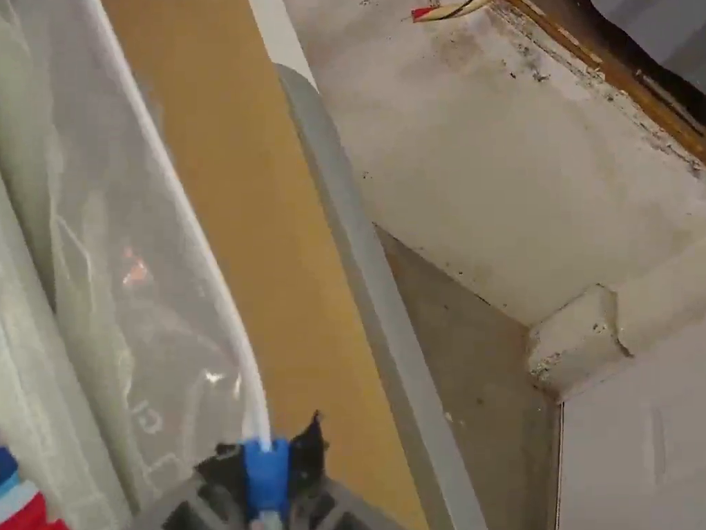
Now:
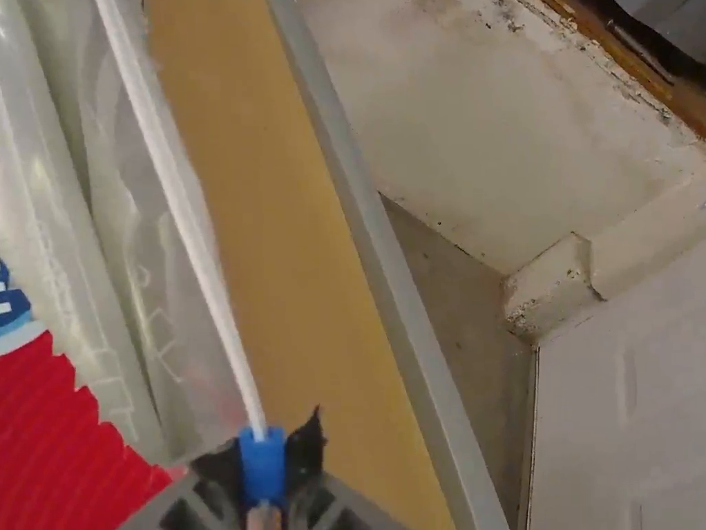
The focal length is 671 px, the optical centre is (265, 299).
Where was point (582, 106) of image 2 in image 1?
[608, 157]
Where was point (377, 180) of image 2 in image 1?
[396, 228]
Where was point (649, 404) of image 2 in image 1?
[679, 469]
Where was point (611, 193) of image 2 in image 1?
[638, 245]
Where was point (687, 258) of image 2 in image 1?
out of view
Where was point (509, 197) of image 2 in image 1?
[532, 248]
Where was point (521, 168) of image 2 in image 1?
[545, 219]
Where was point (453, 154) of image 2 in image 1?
[475, 204]
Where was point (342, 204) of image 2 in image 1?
[365, 337]
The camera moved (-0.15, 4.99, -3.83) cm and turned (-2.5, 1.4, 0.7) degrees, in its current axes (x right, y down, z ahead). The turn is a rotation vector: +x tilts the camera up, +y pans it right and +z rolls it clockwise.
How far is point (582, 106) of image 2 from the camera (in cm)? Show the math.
Match in image 1: (608, 157)
Lens distortion: too large to triangulate
Estimated depth ≈ 133.3 cm
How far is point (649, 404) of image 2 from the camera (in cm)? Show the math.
Match in image 1: (679, 469)
Lens distortion: too large to triangulate
Estimated depth ≈ 120.6 cm
